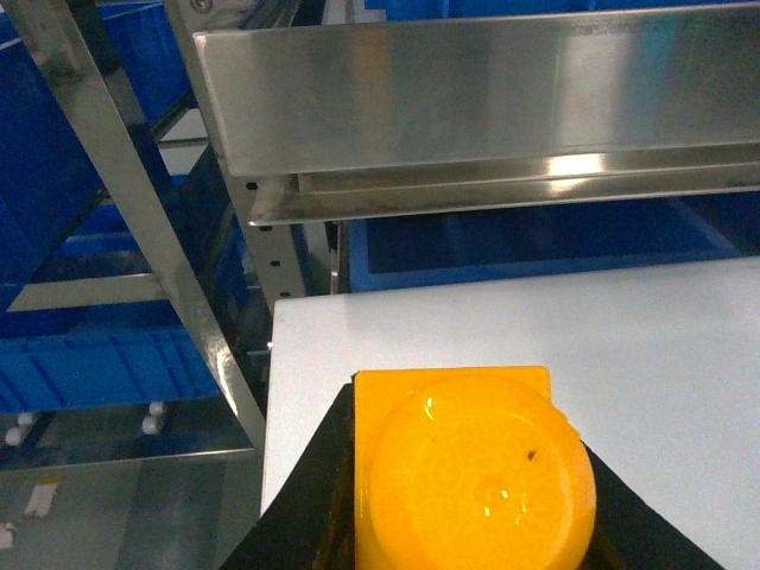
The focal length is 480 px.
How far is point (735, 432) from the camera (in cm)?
27.1
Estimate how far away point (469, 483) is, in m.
0.062
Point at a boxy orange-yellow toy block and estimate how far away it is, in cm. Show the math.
Position in the image: (474, 474)
Edges: (356, 469), (592, 468)
Size in the image = sqrt((592 - 356)^2 + (469 - 468)^2) = 236 px
Physical size ≈ 3.3 cm
Distance from the camera = focal length * physical size / size in the image = 480 * 3.3 / 236 = 6.7 cm
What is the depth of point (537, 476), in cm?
6.2
